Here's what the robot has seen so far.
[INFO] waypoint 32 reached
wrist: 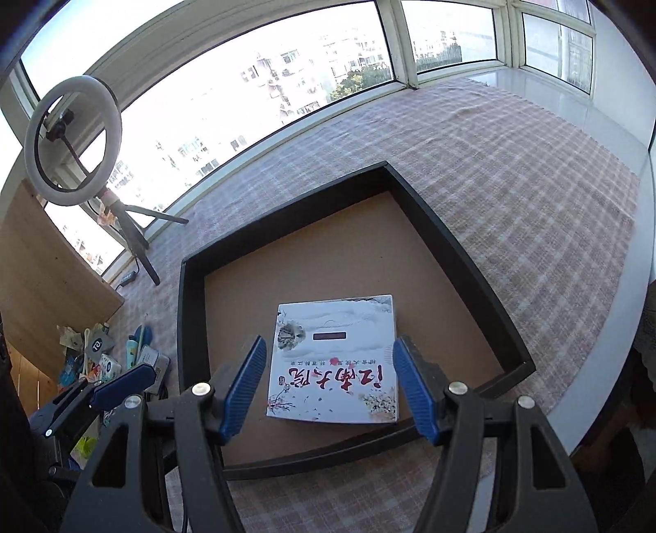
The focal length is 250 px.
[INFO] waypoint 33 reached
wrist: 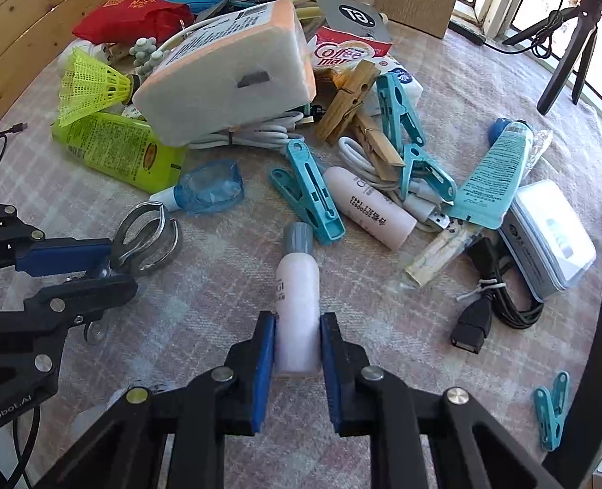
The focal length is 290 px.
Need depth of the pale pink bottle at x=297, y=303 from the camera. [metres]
0.116 m

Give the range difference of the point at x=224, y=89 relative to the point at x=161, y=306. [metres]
-0.024 m

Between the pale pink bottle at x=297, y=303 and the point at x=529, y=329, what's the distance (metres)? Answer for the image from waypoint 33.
0.150 m

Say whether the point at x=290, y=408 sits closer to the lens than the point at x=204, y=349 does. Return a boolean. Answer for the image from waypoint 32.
True

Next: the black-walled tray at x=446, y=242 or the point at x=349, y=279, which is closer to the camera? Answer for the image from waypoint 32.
The black-walled tray at x=446, y=242

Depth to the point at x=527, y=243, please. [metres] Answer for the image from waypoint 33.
0.126 m

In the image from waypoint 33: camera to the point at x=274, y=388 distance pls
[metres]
0.124 m

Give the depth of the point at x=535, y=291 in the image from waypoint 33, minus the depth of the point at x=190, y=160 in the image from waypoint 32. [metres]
-0.371 m

